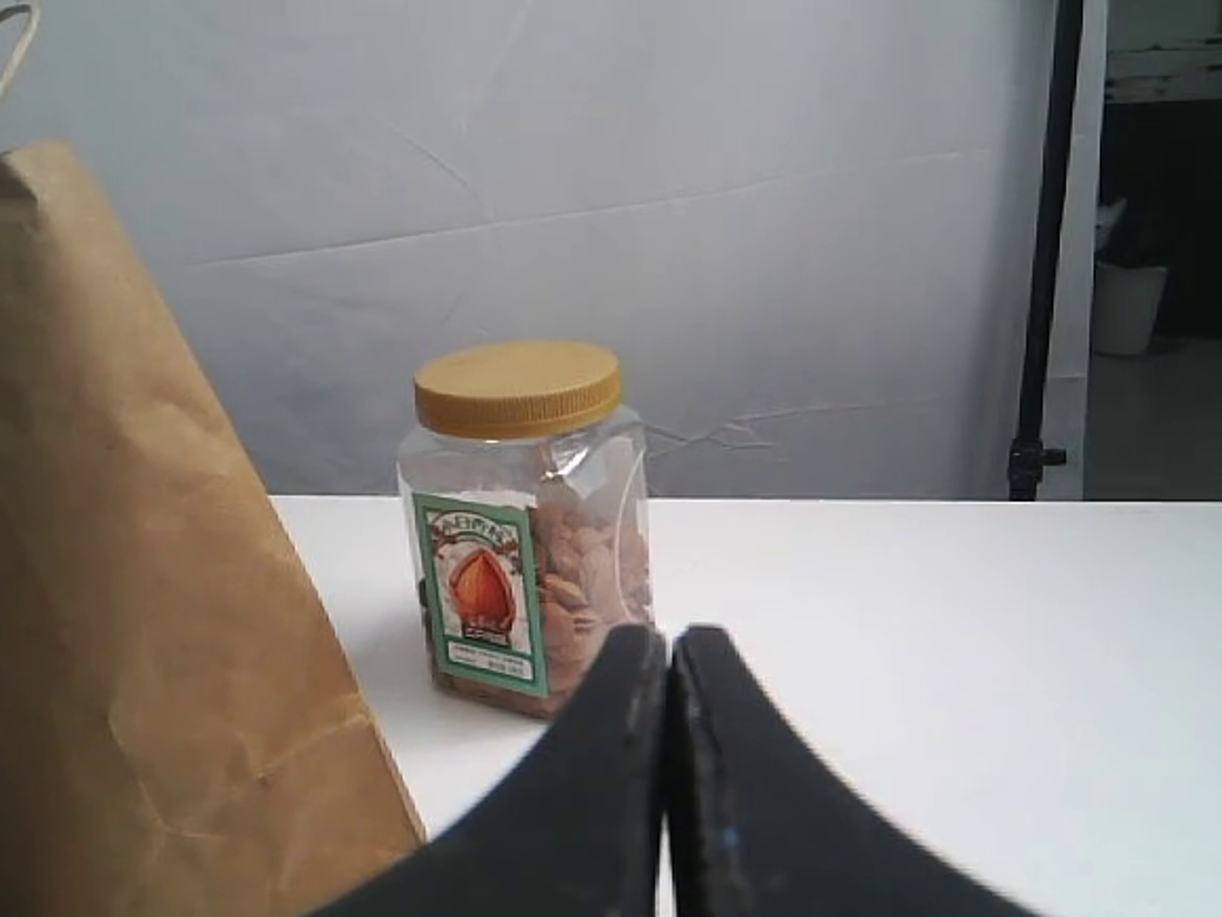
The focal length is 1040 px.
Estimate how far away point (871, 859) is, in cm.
6.9
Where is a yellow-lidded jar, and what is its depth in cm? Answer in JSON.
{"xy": [521, 475], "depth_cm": 47.0}
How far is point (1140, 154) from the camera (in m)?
3.170
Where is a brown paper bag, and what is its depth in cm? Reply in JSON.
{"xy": [188, 781], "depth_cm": 35.2}
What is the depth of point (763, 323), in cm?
101.5
